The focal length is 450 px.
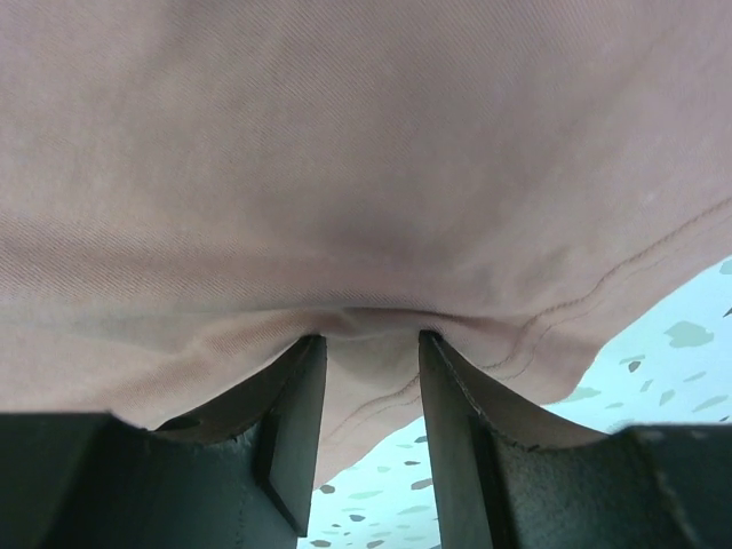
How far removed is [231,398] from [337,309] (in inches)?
2.47

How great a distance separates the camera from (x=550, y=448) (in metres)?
0.042

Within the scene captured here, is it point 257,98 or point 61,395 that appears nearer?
point 257,98

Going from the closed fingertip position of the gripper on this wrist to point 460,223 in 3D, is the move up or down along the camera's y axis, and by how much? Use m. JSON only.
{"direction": "up", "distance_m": 0.035}

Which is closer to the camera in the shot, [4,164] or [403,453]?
[4,164]

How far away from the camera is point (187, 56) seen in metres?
0.090

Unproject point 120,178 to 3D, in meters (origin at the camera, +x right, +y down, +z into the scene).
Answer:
(-0.062, -0.025, 0.108)

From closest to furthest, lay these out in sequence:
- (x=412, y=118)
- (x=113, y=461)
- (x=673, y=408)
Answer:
(x=113, y=461) → (x=412, y=118) → (x=673, y=408)

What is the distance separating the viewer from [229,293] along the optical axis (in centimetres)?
13.2

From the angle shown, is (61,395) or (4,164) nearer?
(4,164)

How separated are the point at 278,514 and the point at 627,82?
0.398ft

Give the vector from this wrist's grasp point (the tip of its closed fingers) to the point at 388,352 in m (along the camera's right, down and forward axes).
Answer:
(0.006, 0.009, 0.019)

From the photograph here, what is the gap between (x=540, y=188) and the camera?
0.127 metres

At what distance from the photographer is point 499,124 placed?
0.112 m

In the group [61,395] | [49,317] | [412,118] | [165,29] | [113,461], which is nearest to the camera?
[113,461]

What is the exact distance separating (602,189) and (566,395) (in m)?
0.097

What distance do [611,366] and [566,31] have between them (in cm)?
13.8

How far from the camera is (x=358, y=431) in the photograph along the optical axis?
0.668 ft

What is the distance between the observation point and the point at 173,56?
0.090 meters

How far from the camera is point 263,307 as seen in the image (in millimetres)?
139

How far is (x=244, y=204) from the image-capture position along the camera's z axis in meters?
0.118

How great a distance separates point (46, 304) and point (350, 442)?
5.35 inches

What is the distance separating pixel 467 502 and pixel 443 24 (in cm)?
9.2

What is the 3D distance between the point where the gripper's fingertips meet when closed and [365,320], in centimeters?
0.5

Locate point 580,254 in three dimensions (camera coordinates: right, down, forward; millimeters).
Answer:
(67, -9, 146)

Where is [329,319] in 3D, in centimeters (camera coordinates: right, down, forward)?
(-1.5, 1.3, 14.9)

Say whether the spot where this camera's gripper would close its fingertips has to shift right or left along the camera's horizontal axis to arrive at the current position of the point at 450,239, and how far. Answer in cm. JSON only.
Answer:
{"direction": "right", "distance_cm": 2.4}
